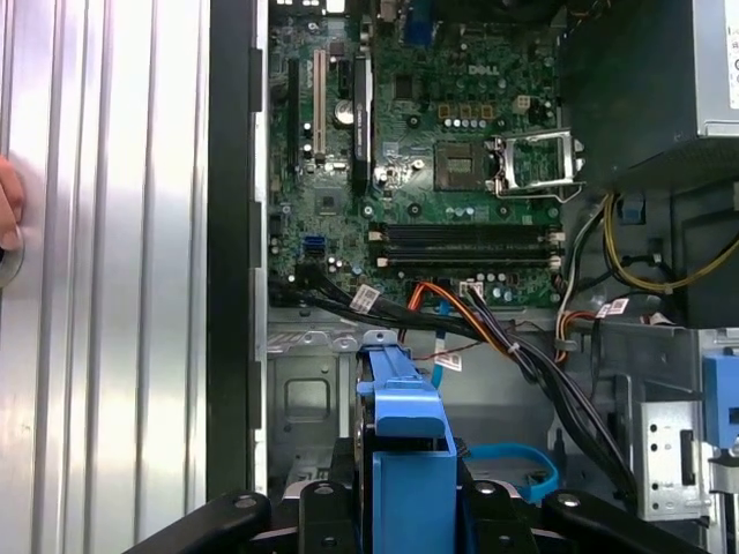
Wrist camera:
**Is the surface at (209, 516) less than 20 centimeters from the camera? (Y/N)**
Y.

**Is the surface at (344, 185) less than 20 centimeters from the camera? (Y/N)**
N.

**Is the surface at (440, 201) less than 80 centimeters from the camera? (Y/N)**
Y.

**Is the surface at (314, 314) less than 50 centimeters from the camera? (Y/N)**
Y.

